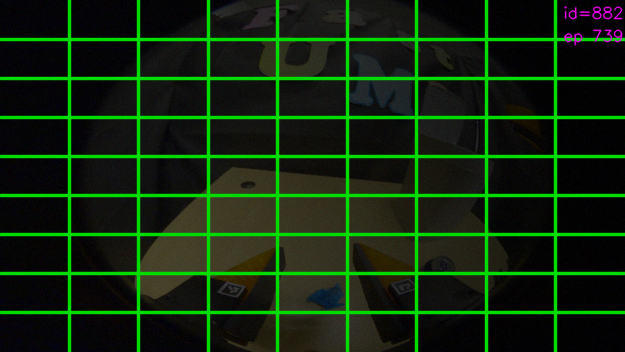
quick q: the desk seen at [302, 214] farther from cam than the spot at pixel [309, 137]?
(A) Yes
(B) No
(B) No
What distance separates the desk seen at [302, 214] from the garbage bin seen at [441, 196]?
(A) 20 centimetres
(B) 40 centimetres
(B) 40 centimetres
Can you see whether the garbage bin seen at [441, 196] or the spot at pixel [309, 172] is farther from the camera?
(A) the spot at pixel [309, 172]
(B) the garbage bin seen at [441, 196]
(A) the spot at pixel [309, 172]
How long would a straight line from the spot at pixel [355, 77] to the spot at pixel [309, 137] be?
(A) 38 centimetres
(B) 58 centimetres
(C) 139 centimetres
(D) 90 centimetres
(A) 38 centimetres
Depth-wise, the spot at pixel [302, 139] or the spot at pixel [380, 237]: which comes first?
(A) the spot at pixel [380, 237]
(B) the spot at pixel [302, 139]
(A) the spot at pixel [380, 237]
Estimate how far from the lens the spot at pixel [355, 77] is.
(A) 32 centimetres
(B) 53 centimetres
(B) 53 centimetres
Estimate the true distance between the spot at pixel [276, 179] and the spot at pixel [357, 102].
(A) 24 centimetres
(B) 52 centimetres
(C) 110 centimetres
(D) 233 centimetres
(B) 52 centimetres
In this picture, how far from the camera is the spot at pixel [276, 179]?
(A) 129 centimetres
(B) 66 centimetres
(B) 66 centimetres
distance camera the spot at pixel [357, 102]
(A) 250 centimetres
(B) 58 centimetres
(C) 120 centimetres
(B) 58 centimetres
